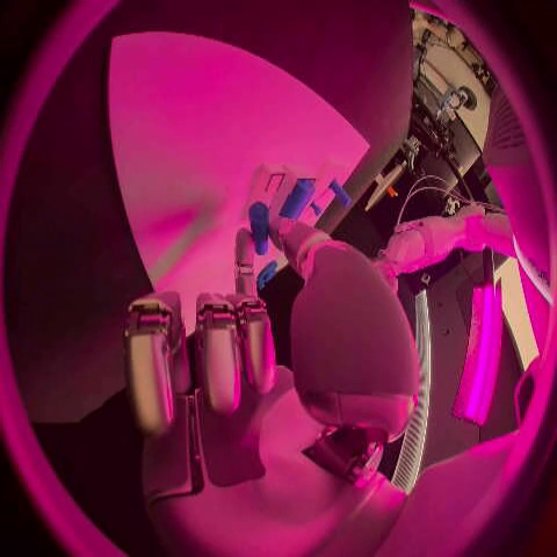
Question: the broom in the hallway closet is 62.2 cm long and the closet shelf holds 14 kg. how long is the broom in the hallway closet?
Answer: 62.2 cm

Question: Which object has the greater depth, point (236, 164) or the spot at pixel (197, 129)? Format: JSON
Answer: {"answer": "point (236, 164)"}

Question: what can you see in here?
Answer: a robot hand with metallic fingers, some small blue pieces, a flat pink surface, another robot arm, and some cables and equipment in the background.

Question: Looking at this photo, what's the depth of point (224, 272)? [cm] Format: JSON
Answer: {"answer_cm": 21.9}

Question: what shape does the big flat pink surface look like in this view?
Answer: a wedge with a curved edge

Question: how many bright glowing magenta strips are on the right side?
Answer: just one

